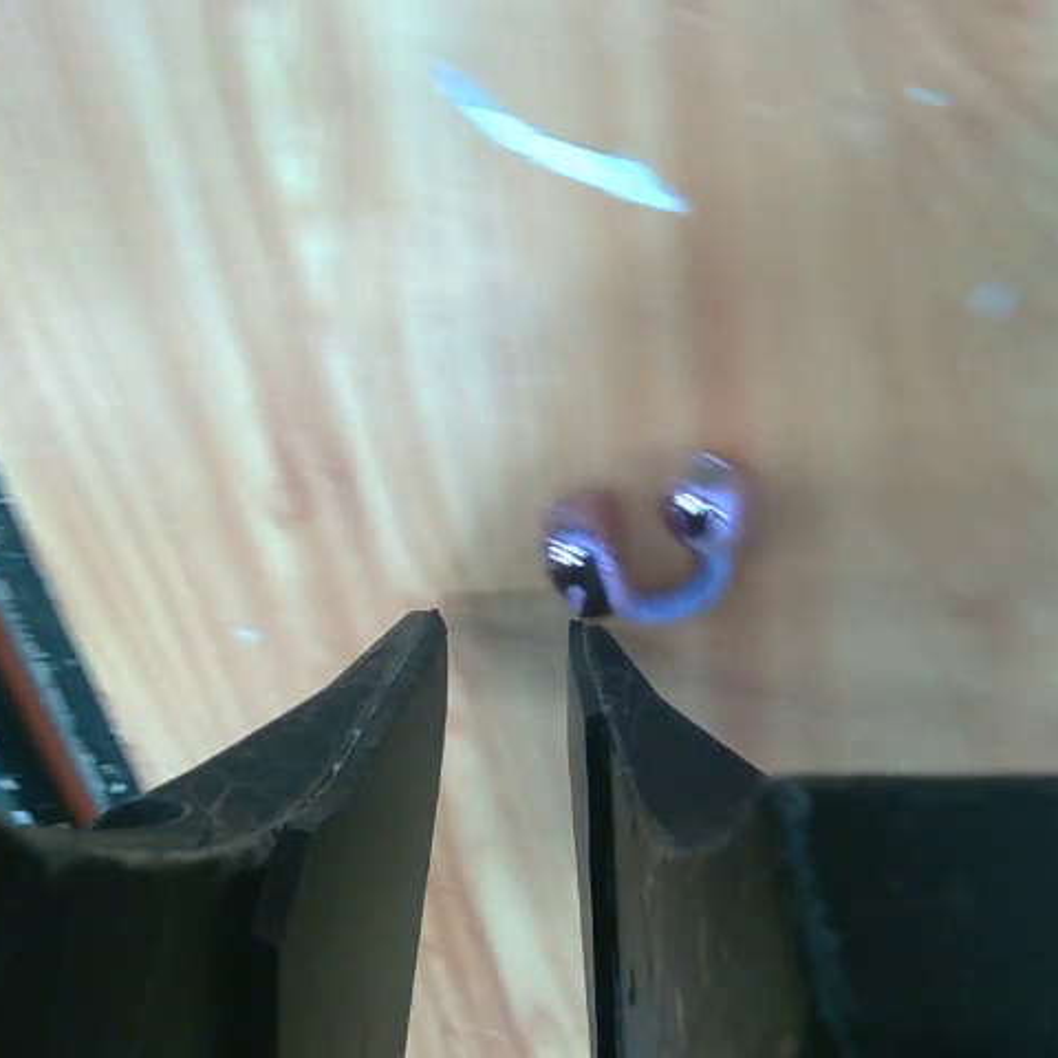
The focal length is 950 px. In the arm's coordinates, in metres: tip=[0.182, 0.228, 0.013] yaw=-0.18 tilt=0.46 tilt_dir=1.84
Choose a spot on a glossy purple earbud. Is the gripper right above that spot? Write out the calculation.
Glossy purple earbud: pixel (704, 505)
Going straight down, the gripper lands at: (511, 622)
Gap right in the picture ≈ 0.029 m
Gap up in the picture ≈ 0.024 m
Picture right, in the arm's axes = (cos(yaw), sin(yaw)) = (cos(-0.18), sin(-0.18)) = (0.984, -0.179)
Picture up, in the arm's axes = (-sin(yaw), cos(yaw)) = (0.179, 0.984)
Move = gap right * picture right + gap up * picture up = 0.029 * (0.984, -0.179) + 0.024 * (0.179, 0.984) = (0.033, 0.018) m
New position = tip + move = (0.182, 0.228) + (0.033, 0.018) = (0.215, 0.246) m
Distance to move = sqrt(0.033^2 + 0.018^2) = 0.038 m
Lined up (within 0.02 m)? 0.038 >= 0.02, so no
